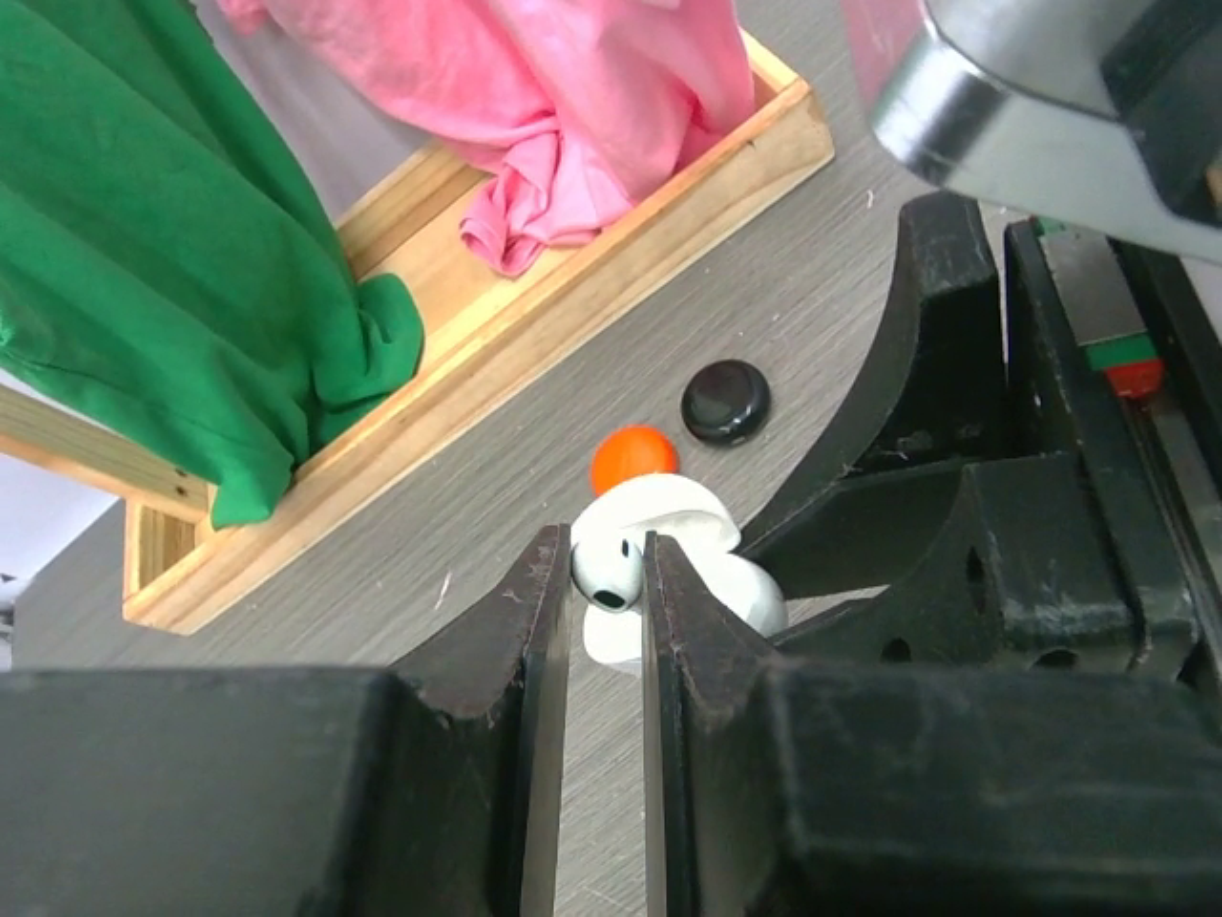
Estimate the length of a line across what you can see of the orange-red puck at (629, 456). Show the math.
True span: about 4.5 cm
Edge pixels: (593, 468), (671, 443)
Apparent span = sqrt((671 - 593)^2 + (468 - 443)^2) = 82 px
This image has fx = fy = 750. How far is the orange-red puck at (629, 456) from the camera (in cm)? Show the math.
Depth = focal length * true span / apparent span = 750 * 4.5 / 82 = 41.2 cm
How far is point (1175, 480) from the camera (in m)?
0.083
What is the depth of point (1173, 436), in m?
0.085
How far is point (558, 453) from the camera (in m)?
0.458
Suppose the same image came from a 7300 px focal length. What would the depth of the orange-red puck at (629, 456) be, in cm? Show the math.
Depth = focal length * true span / apparent span = 7300 * 4.5 / 82 = 400.6 cm
